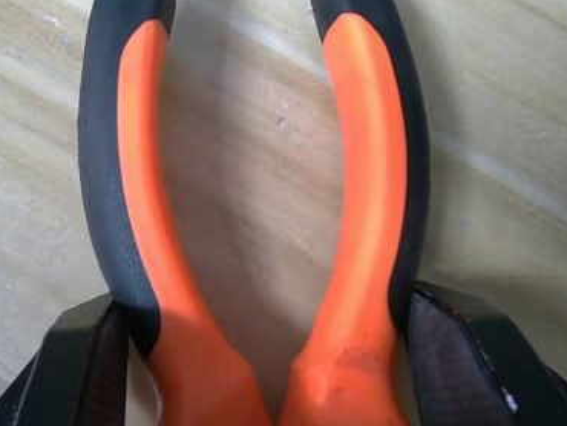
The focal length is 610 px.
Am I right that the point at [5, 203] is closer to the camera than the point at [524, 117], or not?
Yes
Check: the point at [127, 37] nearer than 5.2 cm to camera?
No
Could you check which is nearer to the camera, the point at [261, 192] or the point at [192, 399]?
The point at [192, 399]
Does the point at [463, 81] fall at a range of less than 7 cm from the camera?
No
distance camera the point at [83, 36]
12 cm
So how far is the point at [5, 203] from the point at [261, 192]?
5 cm
